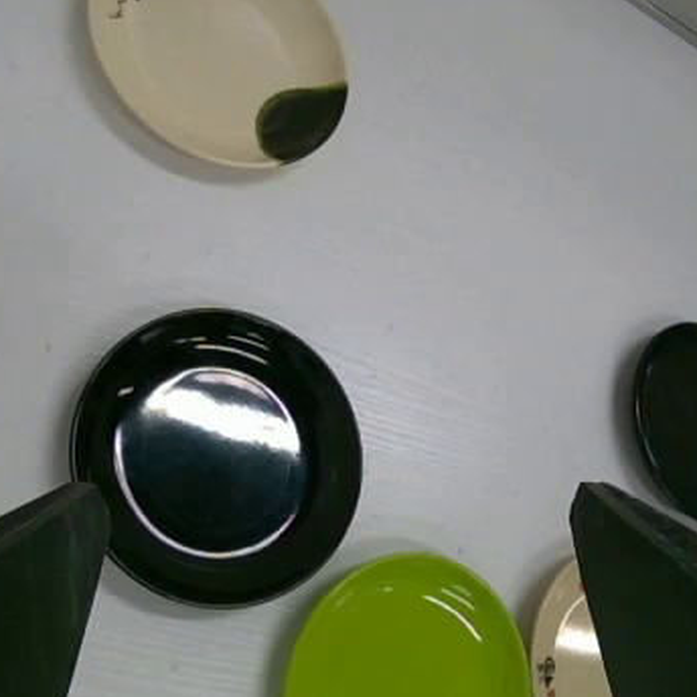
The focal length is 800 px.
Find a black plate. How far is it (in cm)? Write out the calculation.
Pixel: (213, 426)
Edge pixels: (156, 321), (282, 593)
Size in pixels = sqrt((282 - 156)^2 + (593 - 321)^2) = 300 px
Physical size ≈ 14.8 cm
Depth = focal length * physical size / size in pixels = 800 * 14.8 / 300 = 39.5 cm
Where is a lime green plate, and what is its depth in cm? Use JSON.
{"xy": [408, 693], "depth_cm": 42.5}
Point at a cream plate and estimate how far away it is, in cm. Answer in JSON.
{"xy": [213, 41], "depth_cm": 44.7}
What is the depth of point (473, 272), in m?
0.510
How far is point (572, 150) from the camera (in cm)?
57.7
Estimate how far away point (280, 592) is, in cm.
39.3
